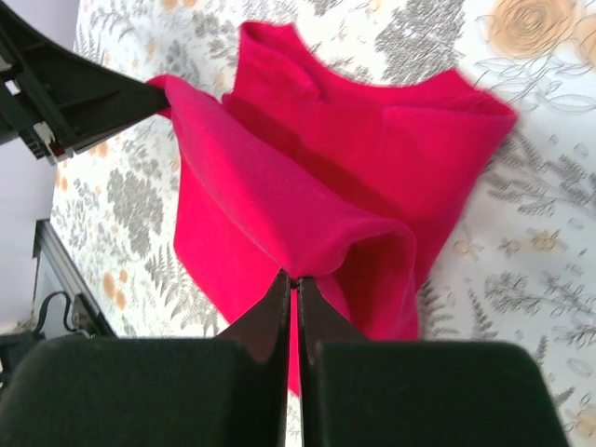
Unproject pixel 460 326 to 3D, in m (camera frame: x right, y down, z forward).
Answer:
(0.100, 0.061, 0.224)

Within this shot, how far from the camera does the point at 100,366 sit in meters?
0.032

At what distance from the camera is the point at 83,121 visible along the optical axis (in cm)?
24.7

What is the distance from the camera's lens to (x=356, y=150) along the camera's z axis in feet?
0.807

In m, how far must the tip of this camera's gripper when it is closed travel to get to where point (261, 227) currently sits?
0.025

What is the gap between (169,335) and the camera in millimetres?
443

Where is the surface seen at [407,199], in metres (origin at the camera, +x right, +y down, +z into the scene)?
(0.066, -0.017, 0.222)

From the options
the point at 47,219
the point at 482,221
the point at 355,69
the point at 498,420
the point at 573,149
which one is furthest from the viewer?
the point at 47,219

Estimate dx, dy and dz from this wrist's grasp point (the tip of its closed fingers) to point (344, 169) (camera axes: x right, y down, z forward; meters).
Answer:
(0.033, -0.059, 0.103)

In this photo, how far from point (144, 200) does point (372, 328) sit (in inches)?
13.66

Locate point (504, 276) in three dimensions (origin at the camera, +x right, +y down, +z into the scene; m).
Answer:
(0.117, 0.028, 0.207)

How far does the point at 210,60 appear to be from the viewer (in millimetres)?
355

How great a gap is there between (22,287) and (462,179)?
0.913 meters

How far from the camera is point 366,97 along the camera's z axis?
0.247 meters

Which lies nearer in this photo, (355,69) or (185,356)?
(185,356)

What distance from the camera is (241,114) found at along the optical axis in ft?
1.022

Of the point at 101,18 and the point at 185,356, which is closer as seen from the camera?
the point at 185,356

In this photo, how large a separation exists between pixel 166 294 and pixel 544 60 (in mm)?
419

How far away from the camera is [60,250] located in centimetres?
67.0

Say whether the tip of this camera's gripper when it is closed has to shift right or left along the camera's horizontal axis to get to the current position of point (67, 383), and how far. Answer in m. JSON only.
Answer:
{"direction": "left", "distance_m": 0.019}

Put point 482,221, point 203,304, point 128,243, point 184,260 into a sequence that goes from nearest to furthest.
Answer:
point 482,221 < point 184,260 < point 203,304 < point 128,243

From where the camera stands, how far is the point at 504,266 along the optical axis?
8.12 inches

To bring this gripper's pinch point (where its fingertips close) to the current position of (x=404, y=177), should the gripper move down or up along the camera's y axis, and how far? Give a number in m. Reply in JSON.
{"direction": "up", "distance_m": 0.050}

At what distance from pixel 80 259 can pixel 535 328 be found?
2.120ft

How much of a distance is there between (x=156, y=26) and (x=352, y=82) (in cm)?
28.2

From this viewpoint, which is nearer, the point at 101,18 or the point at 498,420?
the point at 498,420

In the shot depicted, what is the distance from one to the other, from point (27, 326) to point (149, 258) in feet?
2.003
